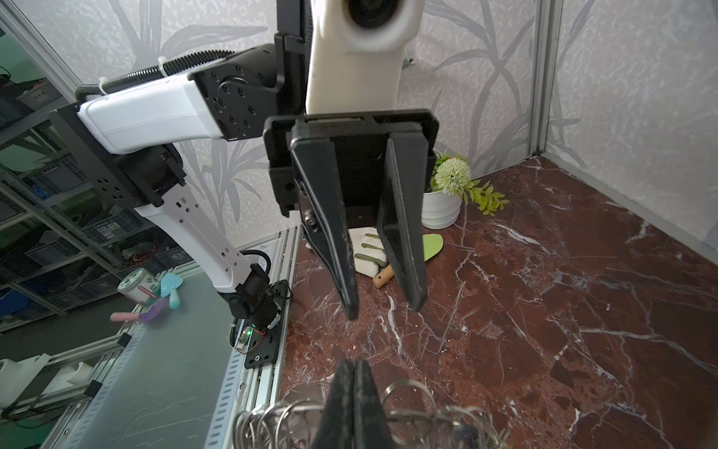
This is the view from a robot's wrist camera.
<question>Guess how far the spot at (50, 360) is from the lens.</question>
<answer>74.3 cm</answer>
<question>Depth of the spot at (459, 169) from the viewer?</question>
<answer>47.4 cm</answer>
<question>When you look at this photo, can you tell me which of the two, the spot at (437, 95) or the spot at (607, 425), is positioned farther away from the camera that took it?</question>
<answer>the spot at (437, 95)</answer>
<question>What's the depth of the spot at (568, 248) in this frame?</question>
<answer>45.9 cm</answer>
